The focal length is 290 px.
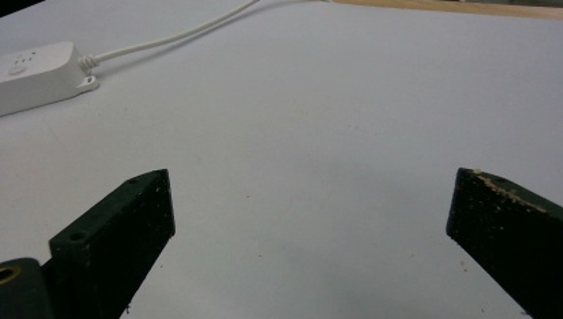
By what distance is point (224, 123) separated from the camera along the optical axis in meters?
0.235

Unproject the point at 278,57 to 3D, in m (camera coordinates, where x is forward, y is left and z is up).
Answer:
(0.299, 0.003, 0.104)

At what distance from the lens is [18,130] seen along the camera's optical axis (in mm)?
256

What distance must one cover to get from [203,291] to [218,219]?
0.041m

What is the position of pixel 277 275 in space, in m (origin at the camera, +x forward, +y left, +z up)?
(0.148, 0.002, -0.058)

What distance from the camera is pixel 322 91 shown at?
253mm

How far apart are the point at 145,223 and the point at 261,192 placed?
0.109 metres

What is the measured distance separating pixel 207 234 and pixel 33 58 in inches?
10.77

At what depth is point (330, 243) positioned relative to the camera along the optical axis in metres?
0.156

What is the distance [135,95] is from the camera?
0.277 meters

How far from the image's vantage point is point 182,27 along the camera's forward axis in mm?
379

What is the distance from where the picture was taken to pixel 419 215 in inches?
6.40

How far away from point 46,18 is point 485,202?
62.4 centimetres

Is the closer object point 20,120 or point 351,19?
point 20,120

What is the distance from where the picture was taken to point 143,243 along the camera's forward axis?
0.077m

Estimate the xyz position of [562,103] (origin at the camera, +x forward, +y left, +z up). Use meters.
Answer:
(0.213, -0.204, 0.041)

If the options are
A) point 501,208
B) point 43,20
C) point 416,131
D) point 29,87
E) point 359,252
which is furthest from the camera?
point 43,20

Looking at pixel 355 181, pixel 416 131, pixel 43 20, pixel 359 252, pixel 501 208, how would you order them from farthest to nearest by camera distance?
pixel 43 20
pixel 416 131
pixel 355 181
pixel 359 252
pixel 501 208

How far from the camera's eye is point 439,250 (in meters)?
0.148

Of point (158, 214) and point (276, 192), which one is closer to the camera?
point (158, 214)

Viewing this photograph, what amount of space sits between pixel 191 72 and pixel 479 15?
0.320m

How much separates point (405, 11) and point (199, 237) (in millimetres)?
346
